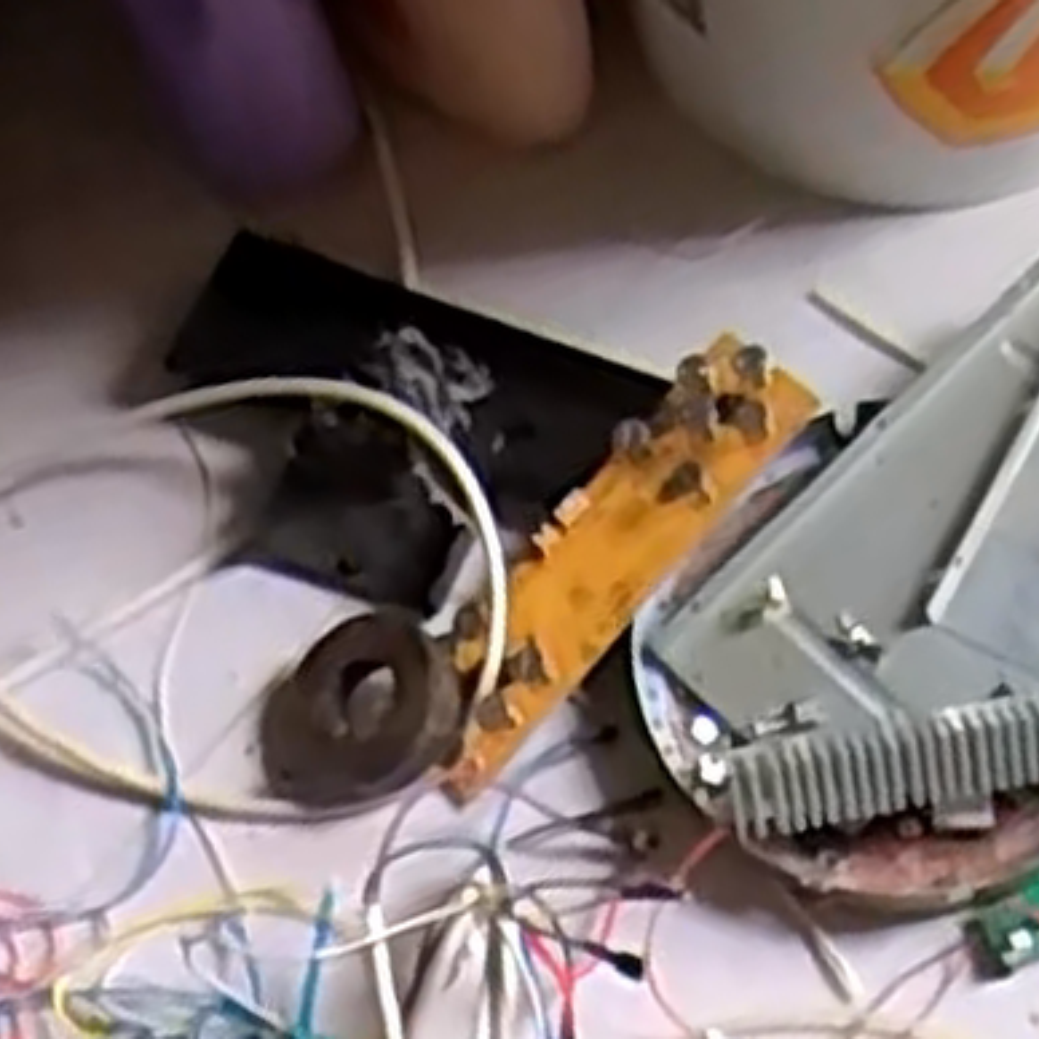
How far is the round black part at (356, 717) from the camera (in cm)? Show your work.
Edges: (262, 712), (465, 712)
True size ≈ 7.7 cm
Size in the image = 465 − 262 = 203 px
Focal length ≈ 1930 px
Distance = focal length × true size / size in the image = 1930 × 7.7 / 203 = 73.2 cm
